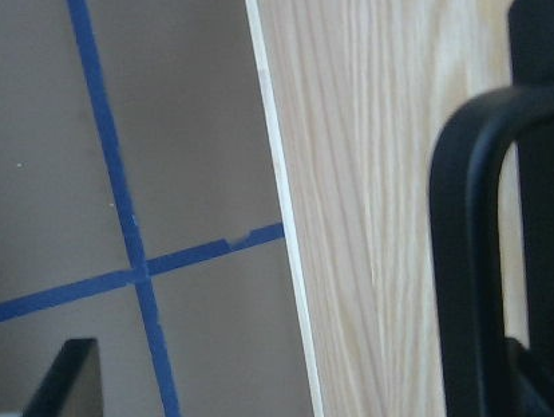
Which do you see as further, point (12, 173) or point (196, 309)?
point (196, 309)

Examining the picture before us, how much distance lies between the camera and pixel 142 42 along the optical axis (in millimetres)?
336

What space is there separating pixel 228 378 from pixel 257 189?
11.7cm

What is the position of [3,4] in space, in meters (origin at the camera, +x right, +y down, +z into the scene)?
(-0.137, -0.102, 0.305)

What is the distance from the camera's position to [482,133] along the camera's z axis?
0.413 ft

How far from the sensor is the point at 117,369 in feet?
1.163

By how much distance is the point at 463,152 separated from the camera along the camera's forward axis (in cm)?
12.6

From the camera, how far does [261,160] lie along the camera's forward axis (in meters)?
0.375

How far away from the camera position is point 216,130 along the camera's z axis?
360mm

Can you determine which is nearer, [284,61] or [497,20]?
[497,20]

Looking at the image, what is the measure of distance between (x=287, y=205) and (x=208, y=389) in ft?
0.397

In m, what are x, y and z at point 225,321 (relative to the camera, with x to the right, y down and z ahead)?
(-0.031, 0.068, 0.378)

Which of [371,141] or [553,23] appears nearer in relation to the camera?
[553,23]

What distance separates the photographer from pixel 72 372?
124mm

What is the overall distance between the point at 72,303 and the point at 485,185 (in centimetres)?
27.0

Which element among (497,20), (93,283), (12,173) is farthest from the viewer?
(93,283)

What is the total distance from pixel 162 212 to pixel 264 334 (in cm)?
10.2

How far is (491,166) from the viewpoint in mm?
125

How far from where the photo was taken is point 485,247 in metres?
0.125

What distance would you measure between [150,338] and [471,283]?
0.266 m

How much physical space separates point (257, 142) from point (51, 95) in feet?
0.392

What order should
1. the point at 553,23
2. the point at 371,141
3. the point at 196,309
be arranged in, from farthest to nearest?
the point at 196,309
the point at 371,141
the point at 553,23

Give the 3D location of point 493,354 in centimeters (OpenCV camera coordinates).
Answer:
(4.3, 2.9, 12.8)
